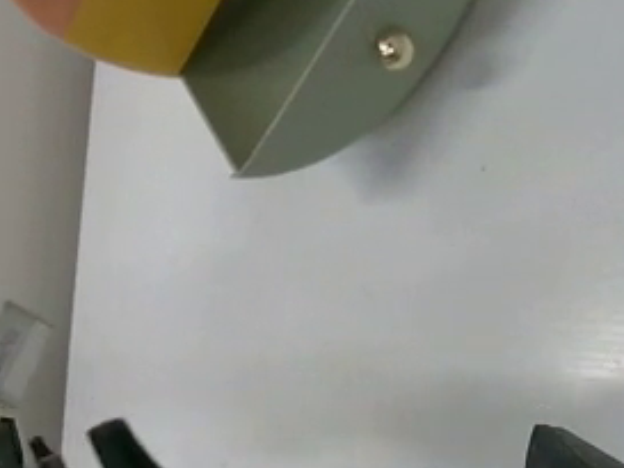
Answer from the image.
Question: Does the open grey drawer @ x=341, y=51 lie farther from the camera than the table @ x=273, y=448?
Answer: no

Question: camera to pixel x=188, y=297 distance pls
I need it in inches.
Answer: 28 in

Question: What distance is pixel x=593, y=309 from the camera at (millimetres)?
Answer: 438 mm

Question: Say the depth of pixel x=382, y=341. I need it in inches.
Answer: 21 in

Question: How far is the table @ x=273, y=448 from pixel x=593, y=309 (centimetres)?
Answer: 26 cm

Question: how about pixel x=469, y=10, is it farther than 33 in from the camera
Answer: no

